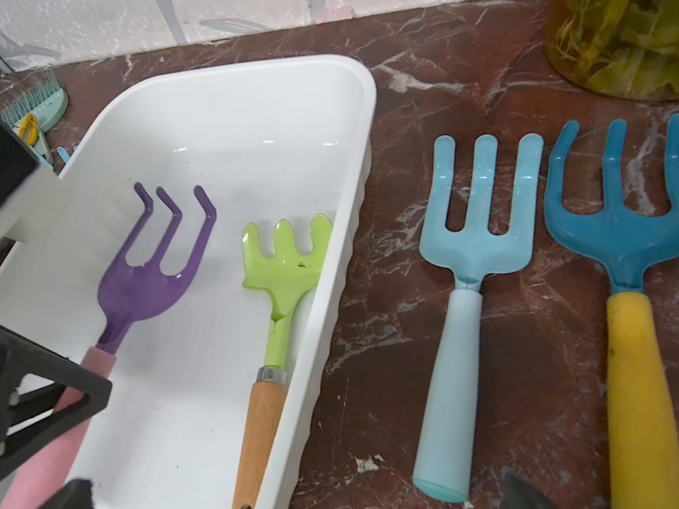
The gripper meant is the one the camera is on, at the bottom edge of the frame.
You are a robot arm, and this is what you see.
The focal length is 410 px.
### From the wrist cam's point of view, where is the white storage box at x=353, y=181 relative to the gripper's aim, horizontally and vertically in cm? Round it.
Right: 3 centimeters and up: 2 centimeters.

